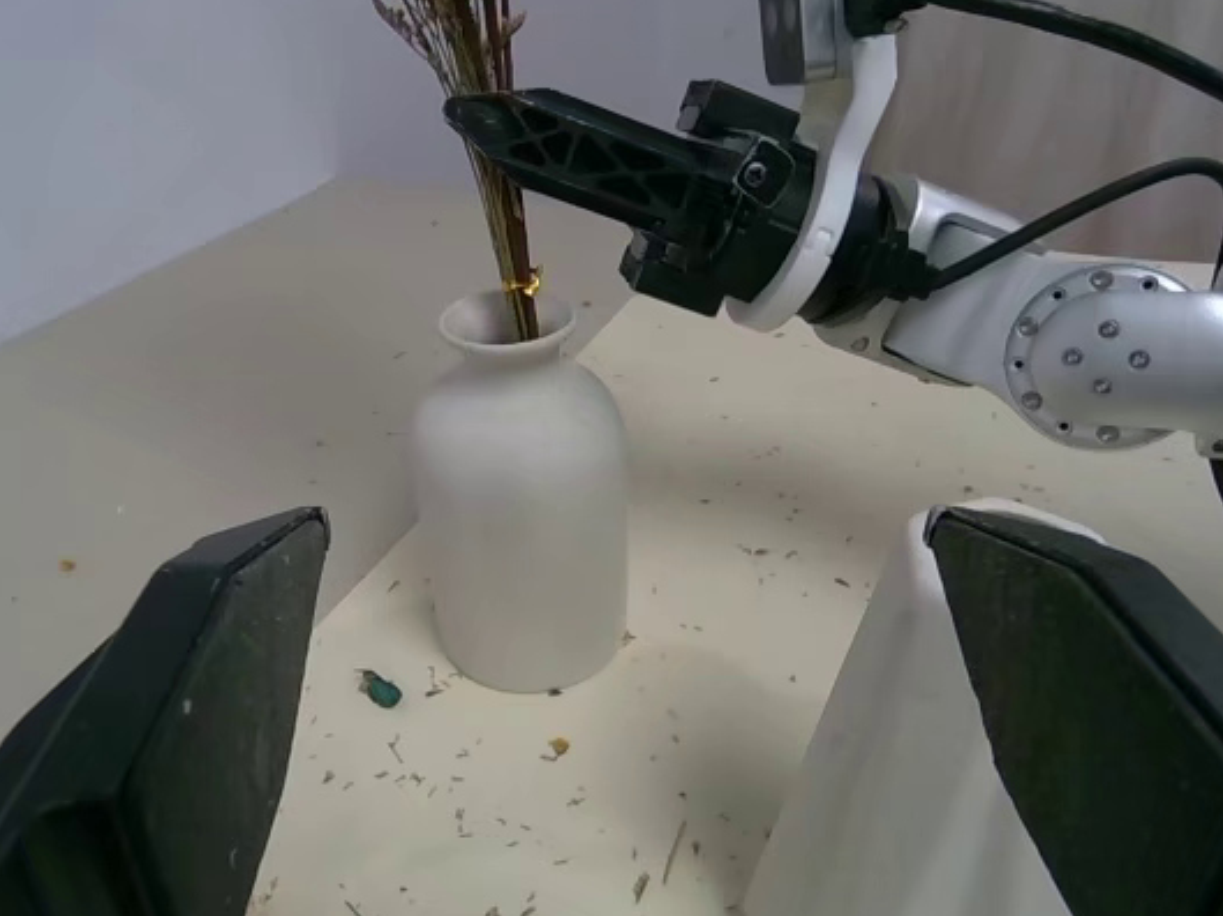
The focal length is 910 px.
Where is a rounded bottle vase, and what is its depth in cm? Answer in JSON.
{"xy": [519, 519], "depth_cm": 30.1}
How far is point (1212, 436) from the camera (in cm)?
26.3
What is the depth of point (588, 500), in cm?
30.8
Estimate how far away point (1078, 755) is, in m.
0.075
